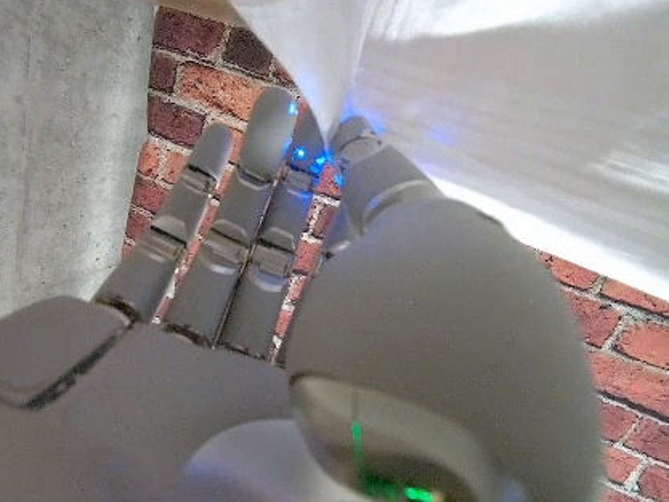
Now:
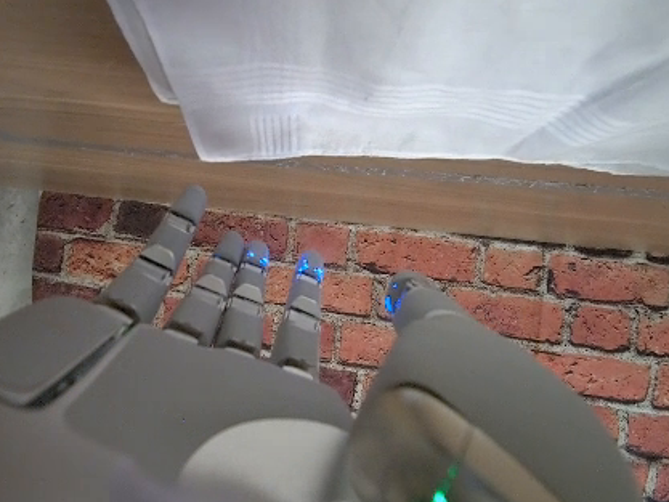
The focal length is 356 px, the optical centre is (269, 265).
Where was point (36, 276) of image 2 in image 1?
[151, 94]
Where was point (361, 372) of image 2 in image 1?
hidden
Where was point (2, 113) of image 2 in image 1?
out of view
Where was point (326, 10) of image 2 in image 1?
out of view
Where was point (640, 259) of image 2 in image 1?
out of view
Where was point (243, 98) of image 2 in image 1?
out of view
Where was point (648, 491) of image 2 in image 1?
out of view
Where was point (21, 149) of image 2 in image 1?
out of view
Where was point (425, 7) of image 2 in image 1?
out of view
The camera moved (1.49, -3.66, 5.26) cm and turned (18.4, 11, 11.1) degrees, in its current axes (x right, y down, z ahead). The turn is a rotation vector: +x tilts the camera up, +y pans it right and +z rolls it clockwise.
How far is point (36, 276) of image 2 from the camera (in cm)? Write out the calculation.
Match in image 1: (151, 94)
Lens distortion: small, but non-square pixels can throw off triangulation
Estimated depth ~ 58.5 cm
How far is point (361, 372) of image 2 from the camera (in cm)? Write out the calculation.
Match in image 1: hidden, so can't triangulate
Estimated depth ~ 55.7 cm
